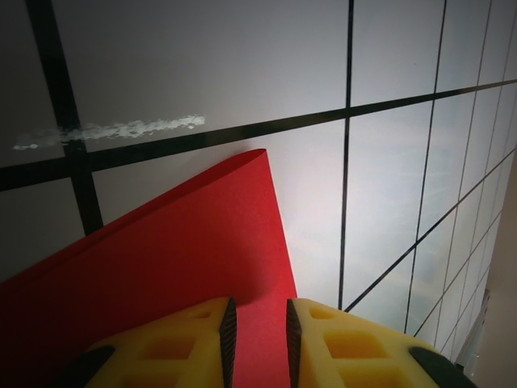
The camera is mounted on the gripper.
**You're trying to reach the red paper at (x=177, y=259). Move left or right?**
left

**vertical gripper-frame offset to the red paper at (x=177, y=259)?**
2.4 cm up

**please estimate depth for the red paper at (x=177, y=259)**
7.7 cm

